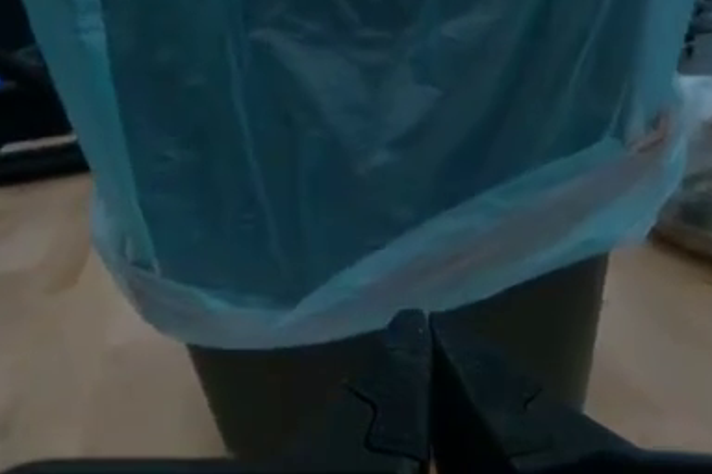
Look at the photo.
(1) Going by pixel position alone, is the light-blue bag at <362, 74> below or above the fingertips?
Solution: above
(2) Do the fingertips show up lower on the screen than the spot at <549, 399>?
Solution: no
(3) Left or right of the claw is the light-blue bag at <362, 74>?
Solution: left
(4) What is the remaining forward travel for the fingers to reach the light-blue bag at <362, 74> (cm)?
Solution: 9.8
